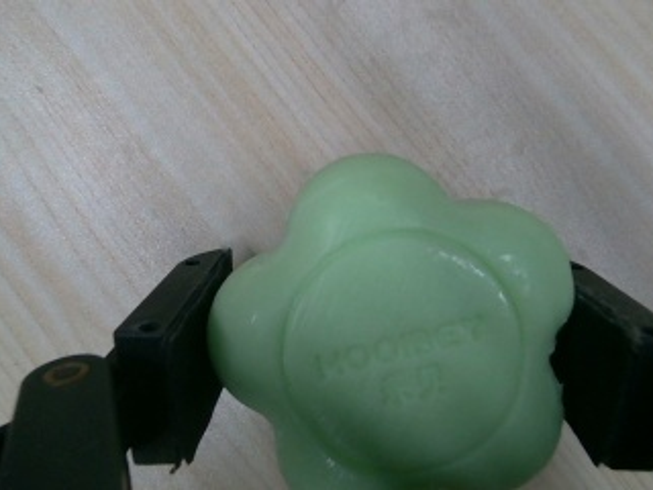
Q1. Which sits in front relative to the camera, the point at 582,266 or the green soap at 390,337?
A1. That's the green soap at 390,337.

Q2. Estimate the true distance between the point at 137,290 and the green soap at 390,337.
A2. About 7.0 cm apart.

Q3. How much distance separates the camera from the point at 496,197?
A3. Close to 10.4 cm.

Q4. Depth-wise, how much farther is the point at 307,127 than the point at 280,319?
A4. Roughly 3.8 cm farther from the camera.

